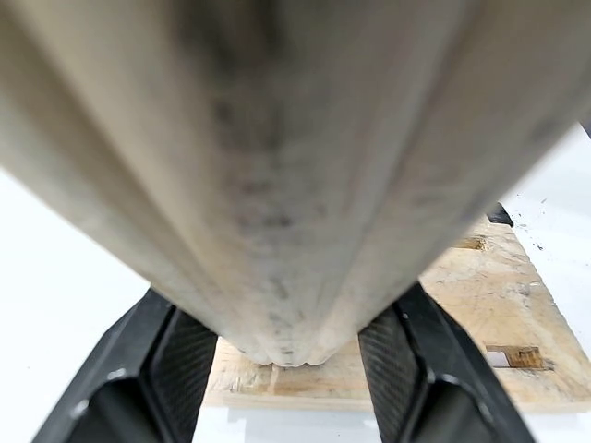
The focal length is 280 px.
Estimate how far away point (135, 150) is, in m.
0.03
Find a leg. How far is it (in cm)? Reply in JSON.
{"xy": [278, 185], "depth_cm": 3.7}
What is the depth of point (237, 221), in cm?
4.1
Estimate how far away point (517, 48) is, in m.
0.03
